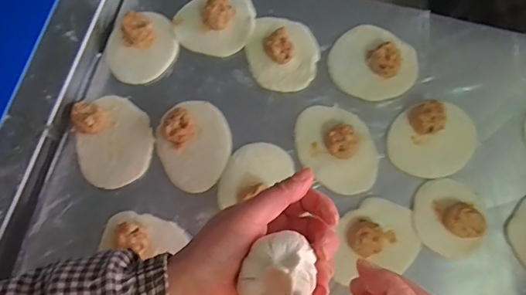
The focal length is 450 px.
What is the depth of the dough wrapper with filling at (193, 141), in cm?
54.3
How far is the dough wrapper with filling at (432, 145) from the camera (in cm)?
53.6
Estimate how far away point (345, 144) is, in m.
0.53
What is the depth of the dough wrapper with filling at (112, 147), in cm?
55.1
